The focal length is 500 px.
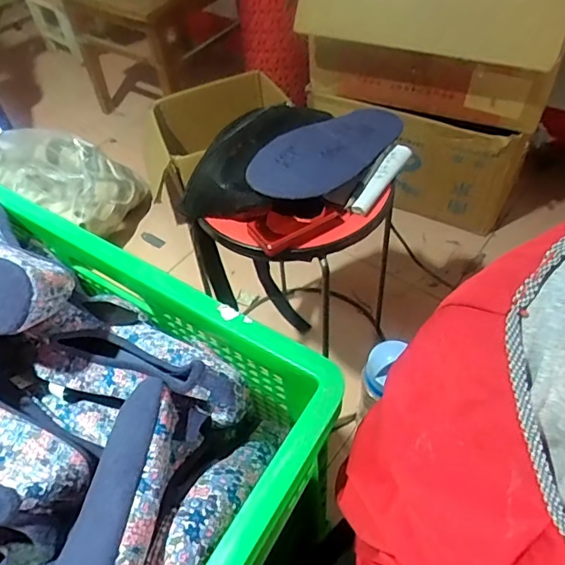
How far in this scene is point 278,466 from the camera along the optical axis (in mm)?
404

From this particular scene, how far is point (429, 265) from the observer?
1.212 meters

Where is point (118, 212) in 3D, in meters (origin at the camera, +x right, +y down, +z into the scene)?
(-0.438, -0.187, 1.327)

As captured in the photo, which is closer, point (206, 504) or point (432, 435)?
point (432, 435)

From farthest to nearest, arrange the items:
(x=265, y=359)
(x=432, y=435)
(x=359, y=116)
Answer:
(x=359, y=116) → (x=265, y=359) → (x=432, y=435)

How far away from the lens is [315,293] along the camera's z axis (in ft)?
3.827

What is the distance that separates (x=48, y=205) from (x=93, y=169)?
0.159 meters

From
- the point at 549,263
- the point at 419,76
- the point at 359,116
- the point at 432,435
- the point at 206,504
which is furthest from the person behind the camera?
the point at 419,76

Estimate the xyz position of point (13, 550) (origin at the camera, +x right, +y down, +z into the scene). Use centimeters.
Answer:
(-21.4, 21.4, 39.7)

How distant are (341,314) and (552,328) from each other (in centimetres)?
87.4

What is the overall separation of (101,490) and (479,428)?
0.900 ft

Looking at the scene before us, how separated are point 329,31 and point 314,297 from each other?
711mm

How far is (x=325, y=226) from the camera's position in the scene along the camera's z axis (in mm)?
623

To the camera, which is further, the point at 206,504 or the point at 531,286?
the point at 206,504

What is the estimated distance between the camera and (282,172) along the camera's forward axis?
624mm

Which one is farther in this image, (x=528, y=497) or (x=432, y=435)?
(x=432, y=435)

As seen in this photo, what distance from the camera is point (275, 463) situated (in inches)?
15.97

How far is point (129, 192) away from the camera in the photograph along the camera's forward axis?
1.336 meters

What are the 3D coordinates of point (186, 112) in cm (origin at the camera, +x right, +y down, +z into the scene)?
(-28.1, -49.5, 145.5)

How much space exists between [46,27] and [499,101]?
1.890m

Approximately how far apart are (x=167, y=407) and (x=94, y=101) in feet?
5.390

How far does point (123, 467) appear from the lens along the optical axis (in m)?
0.374

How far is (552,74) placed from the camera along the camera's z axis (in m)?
0.960
